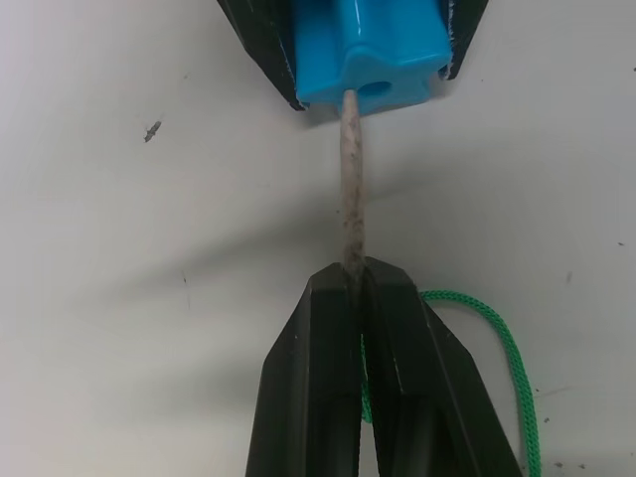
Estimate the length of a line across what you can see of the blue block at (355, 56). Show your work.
Actual span ~ 3.5 cm
Opposite edges: (295, 56), (450, 56)
Span in pixels = 450 - 295 = 155 px
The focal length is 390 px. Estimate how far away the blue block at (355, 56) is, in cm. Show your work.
Distance from the camera = focal length * actual span / span in pixels = 390 * 3.5 / 155 = 8.8 cm
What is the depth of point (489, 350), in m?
0.096
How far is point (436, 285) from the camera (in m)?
0.101
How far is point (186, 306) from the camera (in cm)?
12.5
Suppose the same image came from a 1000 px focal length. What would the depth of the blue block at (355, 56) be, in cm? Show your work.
Distance from the camera = focal length * actual span / span in pixels = 1000 * 3.5 / 155 = 22.6 cm
